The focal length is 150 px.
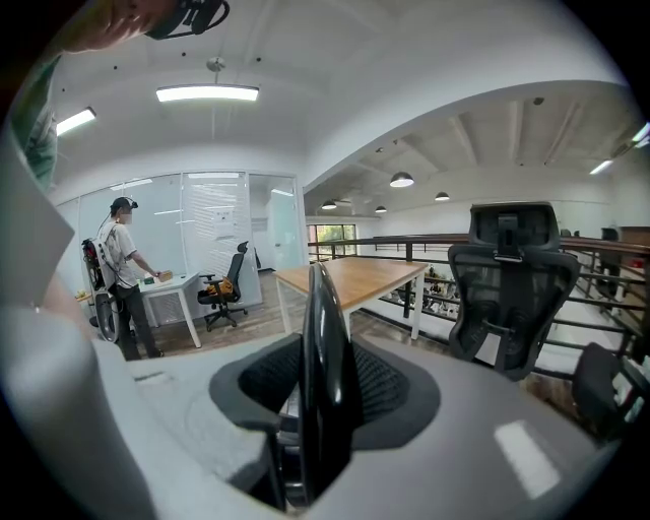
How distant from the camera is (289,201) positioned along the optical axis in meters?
3.10

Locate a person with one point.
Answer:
[122, 273]

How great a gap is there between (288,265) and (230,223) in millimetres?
1607

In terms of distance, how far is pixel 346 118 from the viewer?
1777mm

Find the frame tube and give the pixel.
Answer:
(323, 355)

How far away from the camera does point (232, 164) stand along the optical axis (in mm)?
2198

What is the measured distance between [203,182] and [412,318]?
3.66m

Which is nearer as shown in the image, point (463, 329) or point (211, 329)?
point (463, 329)

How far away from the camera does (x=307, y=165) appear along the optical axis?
2.86 m

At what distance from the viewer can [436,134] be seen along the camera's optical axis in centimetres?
292.8

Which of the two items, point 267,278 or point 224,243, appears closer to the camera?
point 224,243

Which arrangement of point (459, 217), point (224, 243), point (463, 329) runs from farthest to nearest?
point (459, 217)
point (224, 243)
point (463, 329)

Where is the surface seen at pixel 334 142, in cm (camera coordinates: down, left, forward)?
(-187.7, -11.3, 208.7)

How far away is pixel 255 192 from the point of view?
3.36m

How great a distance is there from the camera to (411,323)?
57.35 inches

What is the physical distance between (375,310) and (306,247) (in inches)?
75.30

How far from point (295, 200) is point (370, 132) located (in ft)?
6.32

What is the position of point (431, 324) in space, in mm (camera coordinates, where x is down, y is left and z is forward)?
(652, -1046, 1303)

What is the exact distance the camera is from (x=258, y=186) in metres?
3.04
